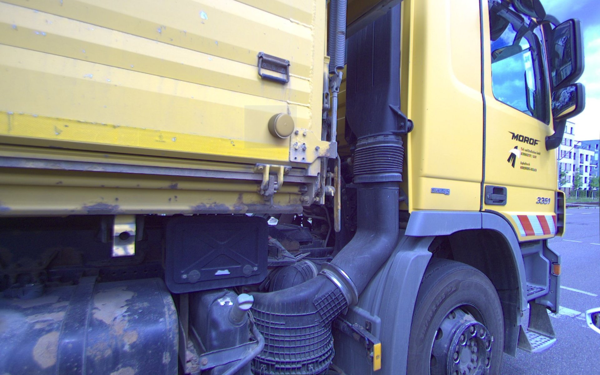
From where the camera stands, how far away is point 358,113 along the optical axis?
1.78 metres

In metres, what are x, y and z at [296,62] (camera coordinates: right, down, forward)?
(-0.02, -0.49, 1.22)

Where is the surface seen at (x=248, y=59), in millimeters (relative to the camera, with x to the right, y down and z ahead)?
(-197, -460, 1133)

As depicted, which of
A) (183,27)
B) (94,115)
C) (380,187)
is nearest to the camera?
(183,27)

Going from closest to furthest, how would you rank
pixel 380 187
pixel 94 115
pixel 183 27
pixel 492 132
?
pixel 183 27, pixel 94 115, pixel 380 187, pixel 492 132

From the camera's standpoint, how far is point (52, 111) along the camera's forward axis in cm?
104

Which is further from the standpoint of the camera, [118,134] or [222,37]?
[118,134]

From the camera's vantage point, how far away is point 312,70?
1.28 meters

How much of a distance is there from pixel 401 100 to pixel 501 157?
937 millimetres

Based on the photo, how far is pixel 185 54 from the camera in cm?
103

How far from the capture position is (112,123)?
1161mm

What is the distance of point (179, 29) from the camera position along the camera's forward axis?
100cm

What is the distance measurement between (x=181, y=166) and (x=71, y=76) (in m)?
0.48

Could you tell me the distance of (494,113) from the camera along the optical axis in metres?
2.00

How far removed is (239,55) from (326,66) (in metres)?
0.34

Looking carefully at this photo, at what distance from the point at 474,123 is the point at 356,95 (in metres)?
0.75

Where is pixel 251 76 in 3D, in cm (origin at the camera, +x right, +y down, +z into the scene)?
(-18, -40, 112)

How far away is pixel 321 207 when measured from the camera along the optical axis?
8.58 ft

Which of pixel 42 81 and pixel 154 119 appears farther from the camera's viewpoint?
pixel 154 119

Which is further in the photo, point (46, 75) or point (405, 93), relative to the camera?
point (405, 93)

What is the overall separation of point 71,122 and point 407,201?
4.87 ft

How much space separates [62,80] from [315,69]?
35.4 inches

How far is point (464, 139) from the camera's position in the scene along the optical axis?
1690mm
